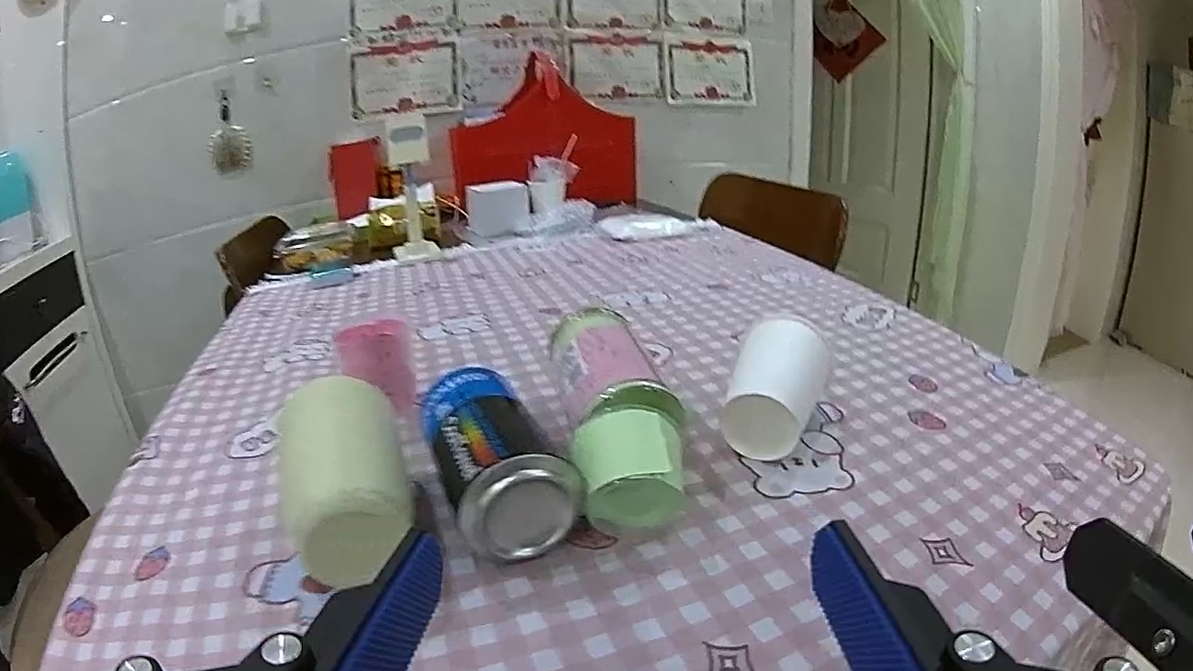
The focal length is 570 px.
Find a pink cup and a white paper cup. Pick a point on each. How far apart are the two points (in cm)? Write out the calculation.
Pink cup: at (372, 354), depth ≈ 37.8 cm
White paper cup: at (785, 359), depth ≈ 35.6 cm
Difference across the image ≈ 28.6 cm
Depth difference = 37.8 − 35.6 = 2.2 cm
Straight-line distance = √(difference across the image² + depth difference²) = √(28.6² + 2.2²) = 28.7 cm
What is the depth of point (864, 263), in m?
2.398
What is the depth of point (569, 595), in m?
0.259
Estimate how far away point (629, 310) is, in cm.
61.1
